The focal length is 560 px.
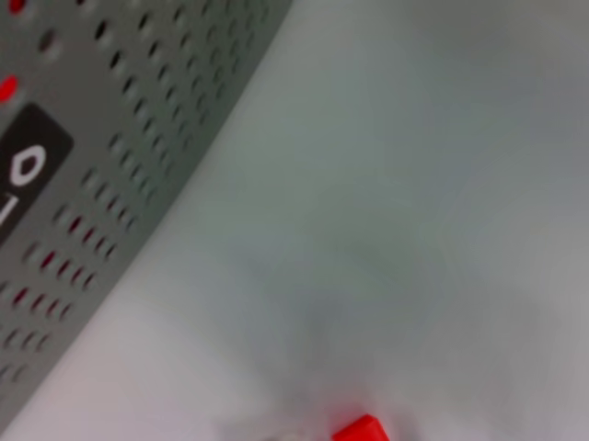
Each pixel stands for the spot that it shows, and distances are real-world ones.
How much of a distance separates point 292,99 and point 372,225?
0.187ft

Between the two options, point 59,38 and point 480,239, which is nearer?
point 59,38

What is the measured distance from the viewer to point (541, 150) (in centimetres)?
21.3

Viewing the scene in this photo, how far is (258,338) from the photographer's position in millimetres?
193

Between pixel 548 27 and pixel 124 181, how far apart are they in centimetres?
17.9

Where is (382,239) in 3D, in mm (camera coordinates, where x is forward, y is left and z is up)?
(202, -34, -6)

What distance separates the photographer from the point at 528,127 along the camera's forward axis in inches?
8.44

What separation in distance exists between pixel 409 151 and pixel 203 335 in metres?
0.101

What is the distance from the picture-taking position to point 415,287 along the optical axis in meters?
0.199

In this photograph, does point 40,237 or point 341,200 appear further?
point 341,200

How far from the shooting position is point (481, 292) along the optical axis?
0.199 meters

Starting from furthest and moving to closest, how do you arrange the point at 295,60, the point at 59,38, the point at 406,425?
the point at 295,60
the point at 406,425
the point at 59,38

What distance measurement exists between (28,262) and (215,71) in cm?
7.7

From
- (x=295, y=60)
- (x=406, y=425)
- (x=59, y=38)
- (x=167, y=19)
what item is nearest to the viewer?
(x=59, y=38)

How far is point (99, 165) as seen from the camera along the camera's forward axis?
0.423 feet

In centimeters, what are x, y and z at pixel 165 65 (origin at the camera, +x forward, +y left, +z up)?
(13.3, 2.9, 3.7)

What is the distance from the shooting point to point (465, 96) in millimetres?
216

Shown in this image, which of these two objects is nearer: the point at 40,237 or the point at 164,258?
the point at 40,237

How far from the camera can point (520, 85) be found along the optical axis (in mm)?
218

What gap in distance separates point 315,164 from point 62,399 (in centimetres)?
11.8

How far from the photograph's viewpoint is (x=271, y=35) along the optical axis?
0.688ft

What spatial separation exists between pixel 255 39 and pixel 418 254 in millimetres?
94

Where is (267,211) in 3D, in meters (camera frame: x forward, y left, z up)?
(0.203, 0.008, 0.004)
